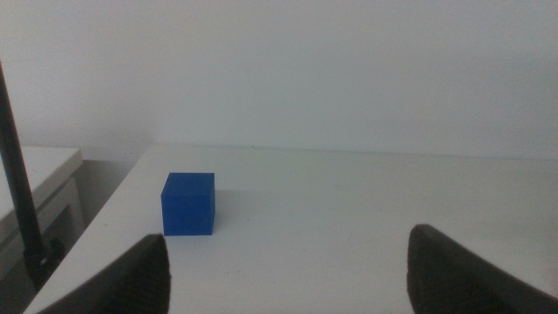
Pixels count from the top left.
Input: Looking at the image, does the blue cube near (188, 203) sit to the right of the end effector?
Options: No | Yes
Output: No
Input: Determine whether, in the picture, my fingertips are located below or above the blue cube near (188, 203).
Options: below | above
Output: below
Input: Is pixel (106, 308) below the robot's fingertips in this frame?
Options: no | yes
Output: yes
